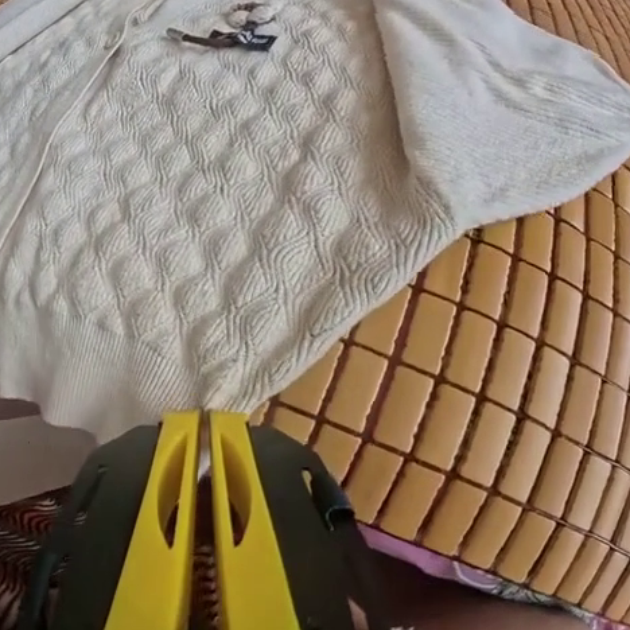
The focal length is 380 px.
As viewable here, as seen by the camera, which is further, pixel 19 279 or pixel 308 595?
pixel 19 279

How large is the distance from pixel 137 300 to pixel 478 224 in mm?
172

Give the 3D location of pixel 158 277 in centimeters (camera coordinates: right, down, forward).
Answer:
(-7.3, -2.0, 17.2)

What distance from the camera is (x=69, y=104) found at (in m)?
0.215

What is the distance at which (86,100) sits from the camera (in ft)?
0.702

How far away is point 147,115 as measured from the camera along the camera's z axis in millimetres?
203

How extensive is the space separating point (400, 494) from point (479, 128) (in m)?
0.191

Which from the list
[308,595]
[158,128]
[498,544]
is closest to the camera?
[308,595]

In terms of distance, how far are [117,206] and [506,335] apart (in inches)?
8.04

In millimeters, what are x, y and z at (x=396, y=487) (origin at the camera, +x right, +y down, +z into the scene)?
(40, 74, 158)

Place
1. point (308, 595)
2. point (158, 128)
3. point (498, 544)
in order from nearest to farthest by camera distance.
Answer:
point (308, 595), point (498, 544), point (158, 128)

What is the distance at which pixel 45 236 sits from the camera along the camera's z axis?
0.599 ft

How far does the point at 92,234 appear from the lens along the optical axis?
0.591 feet

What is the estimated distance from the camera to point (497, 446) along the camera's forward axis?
161mm

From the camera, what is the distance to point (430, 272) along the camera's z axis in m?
0.184

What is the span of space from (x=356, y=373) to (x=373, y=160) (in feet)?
0.354

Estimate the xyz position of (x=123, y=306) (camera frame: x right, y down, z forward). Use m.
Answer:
(-0.092, -0.008, 0.170)

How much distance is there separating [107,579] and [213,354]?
11.9 centimetres

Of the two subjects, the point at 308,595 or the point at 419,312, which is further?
the point at 419,312

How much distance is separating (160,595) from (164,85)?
26.3 cm

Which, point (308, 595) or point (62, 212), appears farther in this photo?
point (62, 212)

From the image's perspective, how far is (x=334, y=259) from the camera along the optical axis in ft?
0.589

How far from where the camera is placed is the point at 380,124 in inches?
7.91
